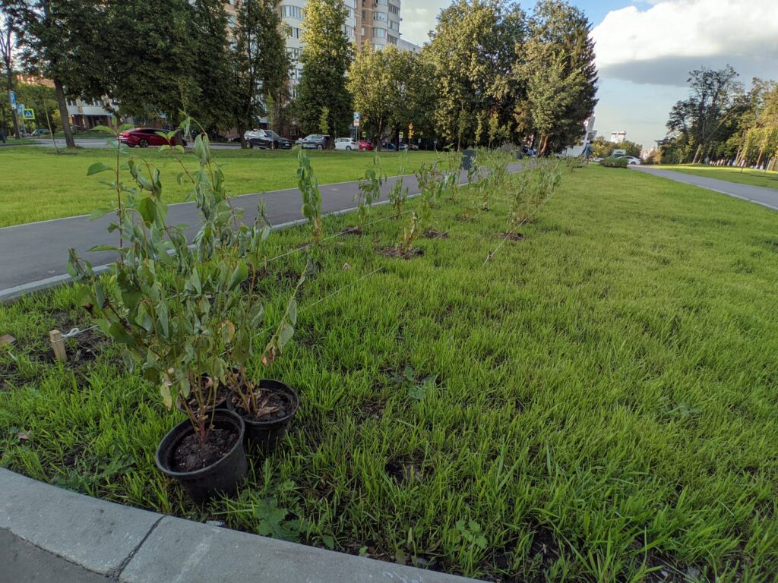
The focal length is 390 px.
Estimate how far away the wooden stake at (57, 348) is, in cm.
228.1
